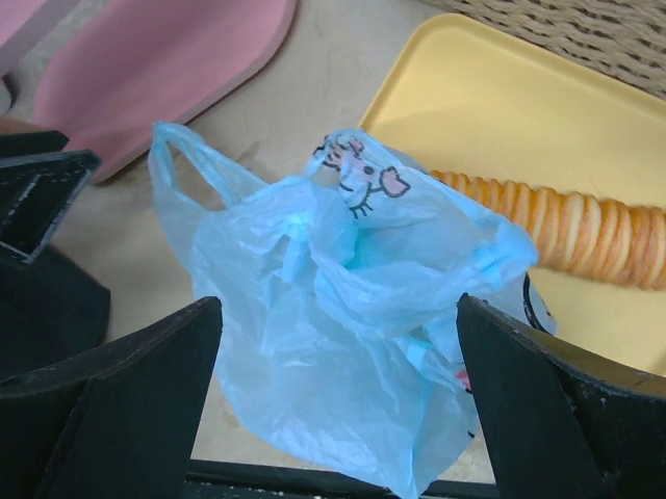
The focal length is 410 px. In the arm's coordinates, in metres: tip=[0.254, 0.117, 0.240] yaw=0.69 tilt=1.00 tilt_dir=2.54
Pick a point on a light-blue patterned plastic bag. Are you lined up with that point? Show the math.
Light-blue patterned plastic bag: at (352, 405)
Spot straight below the gripper: (385, 298)
Gap right in the picture ≈ -0.046 m
Gap up in the picture ≈ -0.078 m
Picture right, in the arm's axes = (cos(yaw), sin(yaw)) = (cos(0.69), sin(0.69)) = (0.771, 0.637)
Picture up, in the arm's axes = (-sin(yaw), cos(yaw)) = (-0.637, 0.771)
Move = gap right × picture right + gap up × picture up = -0.046 × (0.771, 0.637) + (-0.078) × (-0.637, 0.771) = (0.014, -0.089) m
Goal = tip + move = (0.254, 0.117) + (0.014, -0.089) = (0.268, 0.028) m
Length of the move = √(0.014² + (-0.089)²) = 0.090 m
Lined up (within 0.02 m)? 0.090 ≥ 0.02, so no
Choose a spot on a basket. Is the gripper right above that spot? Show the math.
Basket: at (616, 38)
Spot straight below the gripper: (385, 298)
Gap right in the picture ≈ 0.125 m
Gap up in the picture ≈ 0.167 m
Picture right, in the arm's axes = (cos(yaw), sin(yaw)) = (cos(0.69), sin(0.69)) = (0.771, 0.637)
Picture up, in the arm's axes = (-sin(yaw), cos(yaw)) = (-0.637, 0.771)
Move = gap right × picture right + gap up × picture up = 0.125 × (0.771, 0.637) + 0.167 × (-0.637, 0.771) = (-0.010, 0.208) m
Goal = tip + move = (0.254, 0.117) + (-0.010, 0.208) = (0.244, 0.325) m
Length of the move = √((-0.010)² + 0.208²) = 0.208 m
Lined up (within 0.02 m)? 0.208 ≥ 0.02, so no
